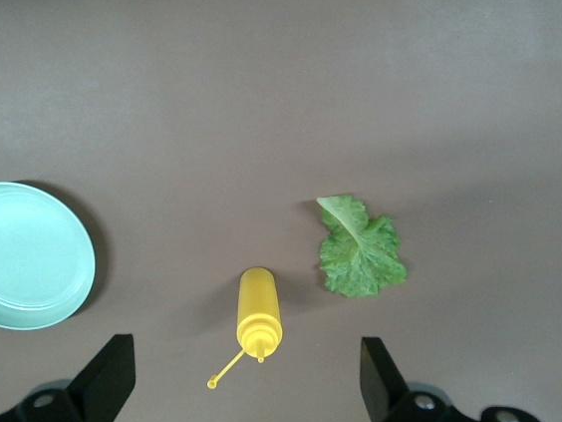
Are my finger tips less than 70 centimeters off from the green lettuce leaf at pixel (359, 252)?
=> yep
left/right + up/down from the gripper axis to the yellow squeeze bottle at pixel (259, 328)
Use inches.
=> left: 0.2 inches, down: 3.6 inches
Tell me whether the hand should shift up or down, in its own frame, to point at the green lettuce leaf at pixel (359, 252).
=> down
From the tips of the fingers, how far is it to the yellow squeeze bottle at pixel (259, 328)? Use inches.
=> 9.2 inches
